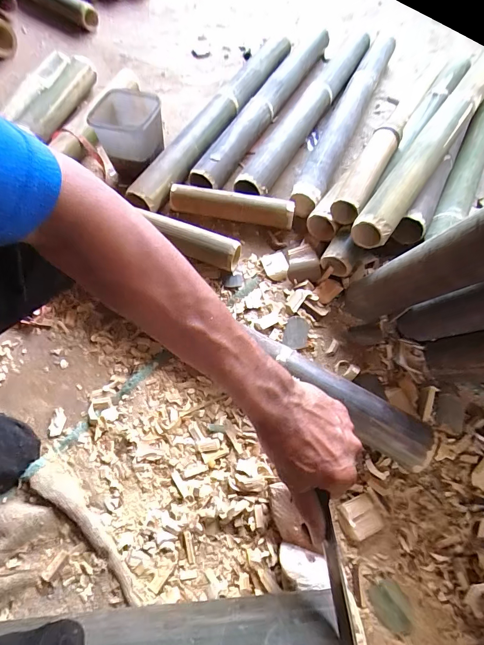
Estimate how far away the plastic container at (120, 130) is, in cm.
66.9
